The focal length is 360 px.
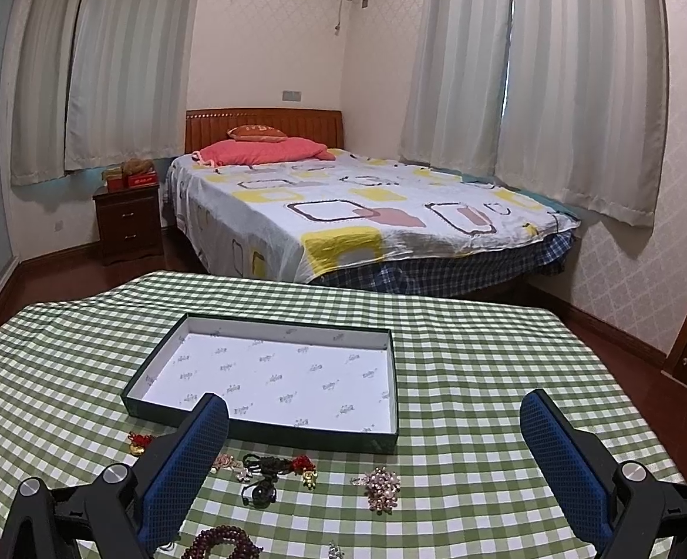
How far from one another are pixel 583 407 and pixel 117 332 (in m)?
0.753

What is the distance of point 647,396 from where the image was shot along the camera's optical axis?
1069 millimetres

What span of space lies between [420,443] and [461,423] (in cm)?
6.3

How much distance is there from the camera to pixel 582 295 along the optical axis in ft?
5.128

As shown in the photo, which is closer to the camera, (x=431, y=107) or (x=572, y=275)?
(x=572, y=275)

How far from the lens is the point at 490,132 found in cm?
179.3

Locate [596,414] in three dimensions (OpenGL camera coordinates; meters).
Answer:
(0.354, -0.189, -0.389)

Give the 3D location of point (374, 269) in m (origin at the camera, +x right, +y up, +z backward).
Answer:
(0.077, 0.025, -0.899)

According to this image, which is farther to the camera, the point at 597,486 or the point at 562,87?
the point at 562,87

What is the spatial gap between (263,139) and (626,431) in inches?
98.18

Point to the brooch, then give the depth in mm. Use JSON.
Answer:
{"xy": [383, 489], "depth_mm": 302}

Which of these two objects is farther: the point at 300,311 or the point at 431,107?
the point at 431,107

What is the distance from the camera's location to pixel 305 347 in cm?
53.3

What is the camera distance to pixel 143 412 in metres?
0.363

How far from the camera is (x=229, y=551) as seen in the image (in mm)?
238

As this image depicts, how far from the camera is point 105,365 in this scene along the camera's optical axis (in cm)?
45.5

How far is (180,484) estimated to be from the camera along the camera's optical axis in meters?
0.077

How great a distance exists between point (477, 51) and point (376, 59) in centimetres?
108.8
